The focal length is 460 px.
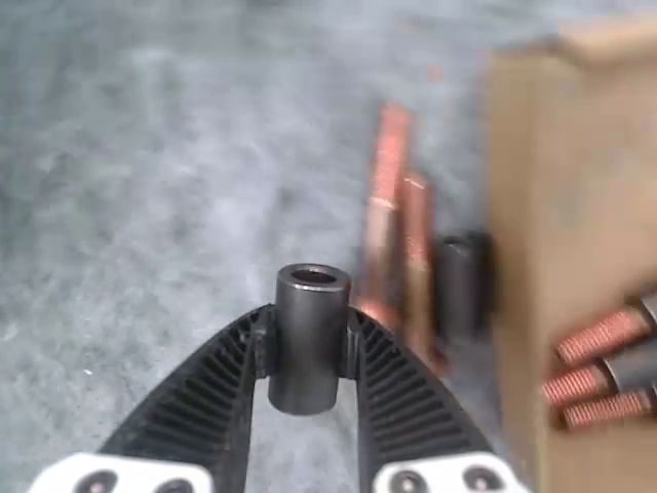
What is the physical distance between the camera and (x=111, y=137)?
138 millimetres

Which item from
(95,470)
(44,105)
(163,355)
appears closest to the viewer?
(95,470)

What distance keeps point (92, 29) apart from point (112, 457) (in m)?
0.114

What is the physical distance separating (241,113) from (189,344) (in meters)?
0.079

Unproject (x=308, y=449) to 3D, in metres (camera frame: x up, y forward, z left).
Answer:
(-0.076, 0.174, 0.011)

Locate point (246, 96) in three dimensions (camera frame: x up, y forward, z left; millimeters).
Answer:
(45, 139, 28)

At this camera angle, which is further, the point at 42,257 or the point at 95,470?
the point at 42,257

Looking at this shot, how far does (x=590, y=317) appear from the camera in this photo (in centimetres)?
17.4

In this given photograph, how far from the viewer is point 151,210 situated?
0.145 meters

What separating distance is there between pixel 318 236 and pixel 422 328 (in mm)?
47

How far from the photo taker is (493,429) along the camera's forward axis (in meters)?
0.182

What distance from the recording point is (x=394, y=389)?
9.7cm

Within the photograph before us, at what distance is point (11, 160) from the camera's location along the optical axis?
0.447ft

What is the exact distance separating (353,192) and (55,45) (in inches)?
3.74

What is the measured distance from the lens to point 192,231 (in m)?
0.149

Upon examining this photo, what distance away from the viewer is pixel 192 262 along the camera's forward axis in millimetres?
151

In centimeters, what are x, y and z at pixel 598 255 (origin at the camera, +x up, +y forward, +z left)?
(-0.3, 16.8, -9.4)

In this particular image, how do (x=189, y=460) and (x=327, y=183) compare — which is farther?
(x=327, y=183)

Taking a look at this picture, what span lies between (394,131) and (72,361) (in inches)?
5.12

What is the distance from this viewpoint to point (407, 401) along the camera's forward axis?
0.309 ft

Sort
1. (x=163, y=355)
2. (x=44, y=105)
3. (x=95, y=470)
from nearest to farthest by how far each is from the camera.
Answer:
(x=95, y=470)
(x=44, y=105)
(x=163, y=355)

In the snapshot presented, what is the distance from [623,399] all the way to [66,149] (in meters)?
0.205

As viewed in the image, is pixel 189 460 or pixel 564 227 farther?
pixel 564 227
